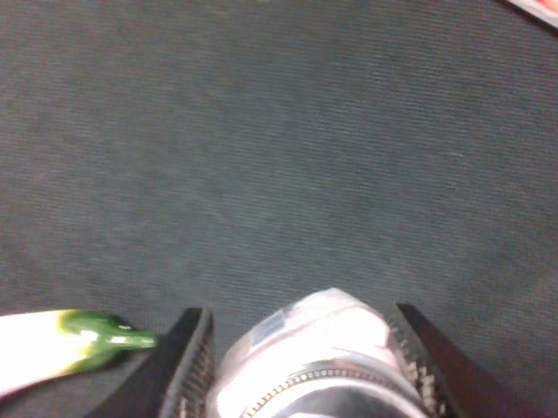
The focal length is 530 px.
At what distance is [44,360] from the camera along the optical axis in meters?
0.24

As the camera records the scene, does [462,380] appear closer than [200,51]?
Yes

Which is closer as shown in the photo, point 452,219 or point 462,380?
point 462,380

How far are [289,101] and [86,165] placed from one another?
101 millimetres

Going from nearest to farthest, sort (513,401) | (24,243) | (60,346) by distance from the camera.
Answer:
(513,401)
(60,346)
(24,243)

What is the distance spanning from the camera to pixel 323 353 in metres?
0.09

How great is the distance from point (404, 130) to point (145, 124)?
4.83 inches

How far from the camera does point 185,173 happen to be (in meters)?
0.26

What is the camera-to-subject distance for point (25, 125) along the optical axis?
0.25m

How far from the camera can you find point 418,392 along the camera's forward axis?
10.4 cm

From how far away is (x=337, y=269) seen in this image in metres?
0.26

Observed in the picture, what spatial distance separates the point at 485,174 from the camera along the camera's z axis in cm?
25.4

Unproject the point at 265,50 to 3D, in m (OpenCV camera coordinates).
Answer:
(-0.007, -0.074, 0.248)

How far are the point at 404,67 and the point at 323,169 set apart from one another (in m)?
0.06

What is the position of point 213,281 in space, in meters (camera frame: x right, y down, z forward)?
(-0.033, 0.035, 0.262)

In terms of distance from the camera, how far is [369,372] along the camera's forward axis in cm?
9.2

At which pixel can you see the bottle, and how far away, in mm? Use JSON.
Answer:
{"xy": [314, 344], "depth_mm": 97}

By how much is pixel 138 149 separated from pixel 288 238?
84mm
